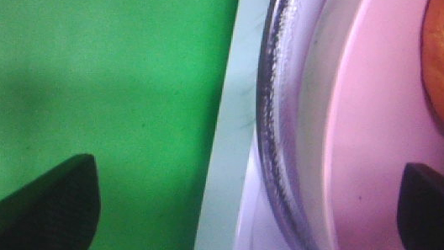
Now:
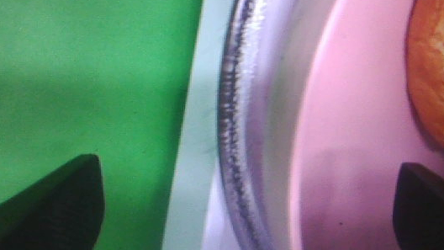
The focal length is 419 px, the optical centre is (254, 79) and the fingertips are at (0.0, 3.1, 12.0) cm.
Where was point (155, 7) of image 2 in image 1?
[196, 2]
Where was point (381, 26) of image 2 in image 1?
[399, 19]
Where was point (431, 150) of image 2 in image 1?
[443, 136]
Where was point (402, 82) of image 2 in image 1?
[417, 71]
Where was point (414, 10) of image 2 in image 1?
[429, 5]
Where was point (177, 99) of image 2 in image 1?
[214, 94]
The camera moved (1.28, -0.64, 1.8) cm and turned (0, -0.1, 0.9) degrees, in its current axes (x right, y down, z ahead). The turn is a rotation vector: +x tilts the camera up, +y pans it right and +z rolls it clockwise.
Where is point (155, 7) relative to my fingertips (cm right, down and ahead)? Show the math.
Match in image 1: (196, 2)
Lens distortion: small
Corrected for the turn = (196, 2) rotated by (0, 0.1, -0.9) degrees = (196, 3)
Disparity in x = 196 - 155 = 41 px
Pixels from centre = 196 - 254 = -58 px
Depth = (focal length * move right - pixels from centre * move ahead) / disparity = (419 * 1.28 - (-58) * 1.8) / 41 = (536.32 - (-104.4)) / 41 = 640.72 / 41 = 15.6 cm
Right of the camera = (x - centre x) * depth / focal length = (155 - 254) * 15.6 / 419 = -3.7 cm
Down from the camera = (y - centre y) * depth / focal length = (7 - 79) * 15.6 / 419 = -2.7 cm
Offset = (right, down, depth) - fingertips = (-3.7, -2.7, 15.6) - (0.0, 3.1, 12.0) = (-3.7, -5.8, 3.6) cm
Between the fingers? no
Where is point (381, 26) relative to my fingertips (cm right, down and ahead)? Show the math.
Match in image 1: (399, 19)
Lens distortion: small
Corrected for the turn = (399, 19) rotated by (0, 0.1, -0.9) degrees = (399, 17)
Disparity in x = 399 - 381 = 18 px
Pixels from centre = 399 - 254 = 145 px
Depth = (focal length * move right - pixels from centre * move ahead) / disparity = (419 * 1.28 - 145 * 1.8) / 18 = (536.32 - 261) / 18 = 275.32 / 18 = 15.3 cm
Right of the camera = (x - centre x) * depth / focal length = (381 - 254) * 15.3 / 419 = 4.6 cm
Down from the camera = (y - centre y) * depth / focal length = (26 - 79) * 15.3 / 419 = -1.9 cm
Offset = (right, down, depth) - fingertips = (4.6, -1.9, 15.3) - (0.0, 3.1, 12.0) = (4.6, -5.0, 3.3) cm
Between the fingers? no
